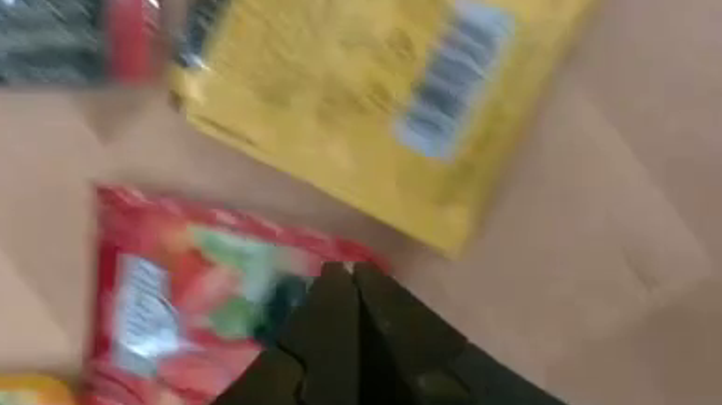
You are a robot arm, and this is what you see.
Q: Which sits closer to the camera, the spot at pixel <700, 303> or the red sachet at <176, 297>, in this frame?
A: the spot at pixel <700, 303>
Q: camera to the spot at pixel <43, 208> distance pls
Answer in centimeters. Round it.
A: 15 cm
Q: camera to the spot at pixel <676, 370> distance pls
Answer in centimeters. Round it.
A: 13 cm
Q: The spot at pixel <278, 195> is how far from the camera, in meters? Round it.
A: 0.14 m
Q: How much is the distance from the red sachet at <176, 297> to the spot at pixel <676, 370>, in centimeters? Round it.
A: 11 cm
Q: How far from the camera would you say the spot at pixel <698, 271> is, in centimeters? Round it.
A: 12 cm
